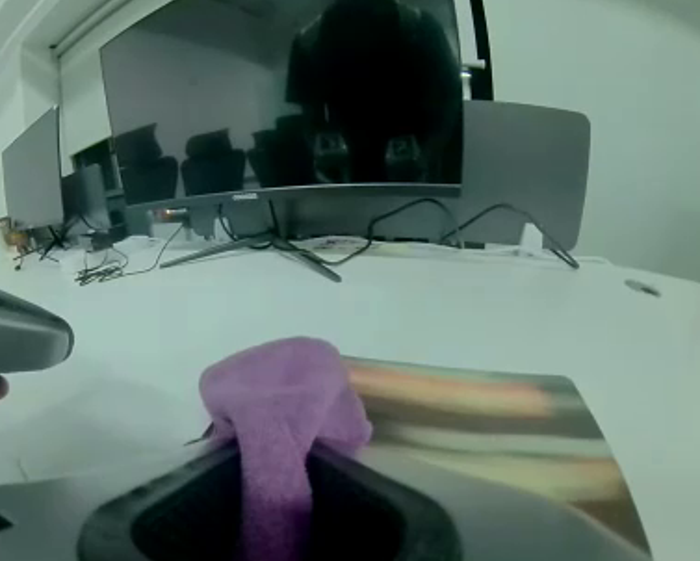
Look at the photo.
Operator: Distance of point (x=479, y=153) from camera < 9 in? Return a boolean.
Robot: False
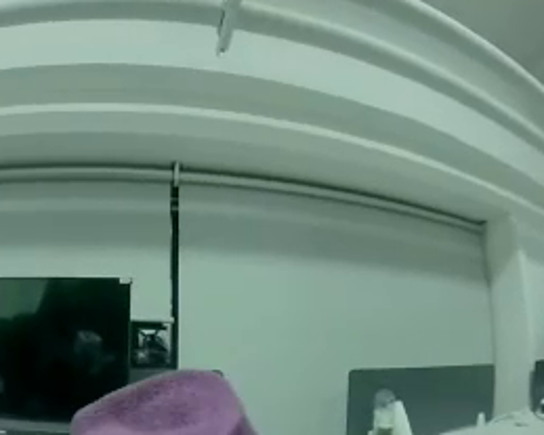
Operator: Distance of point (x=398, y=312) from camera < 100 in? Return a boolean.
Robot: True
